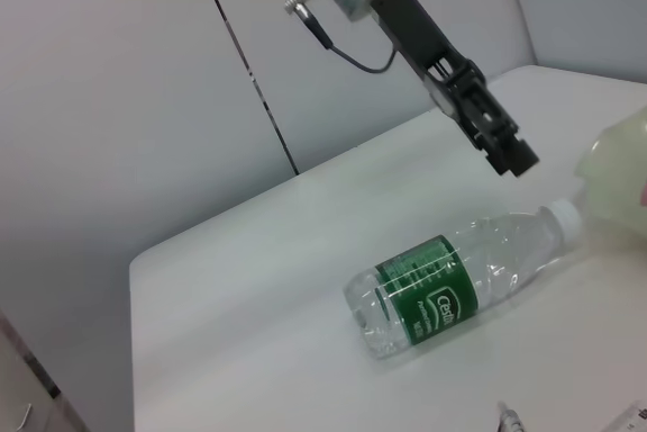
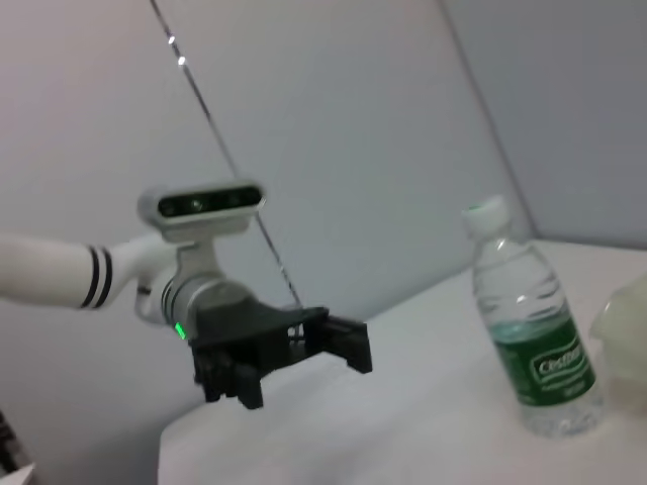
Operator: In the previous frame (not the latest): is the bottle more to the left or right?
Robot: right
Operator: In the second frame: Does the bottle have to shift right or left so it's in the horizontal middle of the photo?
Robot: left
